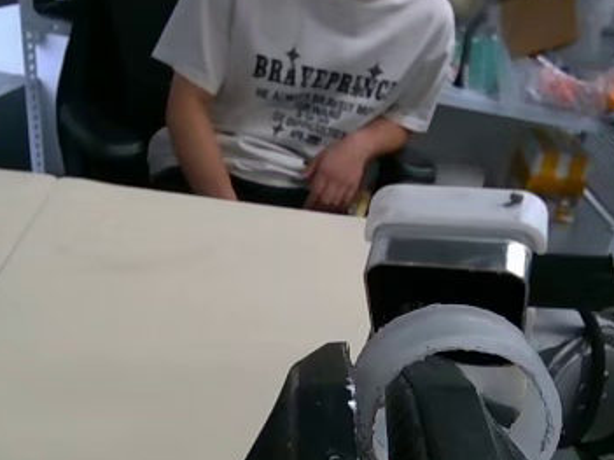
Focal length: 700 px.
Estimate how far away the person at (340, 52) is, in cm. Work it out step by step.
Physical size ≈ 49.1 cm
Endpoints: (154, 52), (452, 52)
Apparent size = 452 - 154 = 298 px
Distance from the camera = focal length · physical size / apparent size = 700 · 49.1 / 298 = 115.3 cm
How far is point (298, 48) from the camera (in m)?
1.08
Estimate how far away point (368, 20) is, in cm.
107.9
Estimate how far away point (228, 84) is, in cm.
110.1
